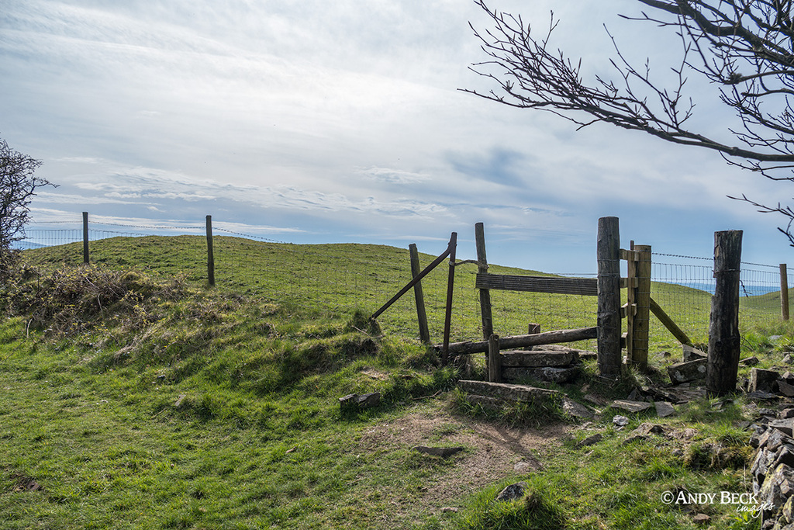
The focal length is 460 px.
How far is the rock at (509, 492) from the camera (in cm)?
479.7
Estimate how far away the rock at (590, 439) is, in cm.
582.0
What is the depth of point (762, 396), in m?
6.23
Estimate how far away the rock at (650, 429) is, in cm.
537.9
